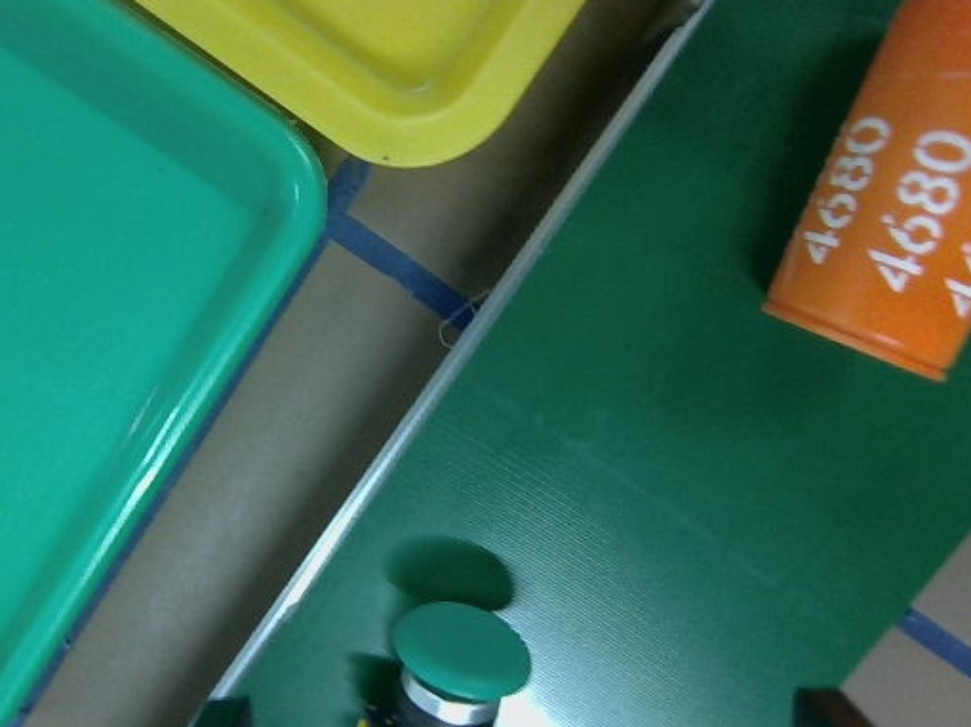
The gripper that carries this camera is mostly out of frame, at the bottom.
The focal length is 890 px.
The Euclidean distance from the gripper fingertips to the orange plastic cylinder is 0.146 metres.
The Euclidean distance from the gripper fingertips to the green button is 0.093 metres.
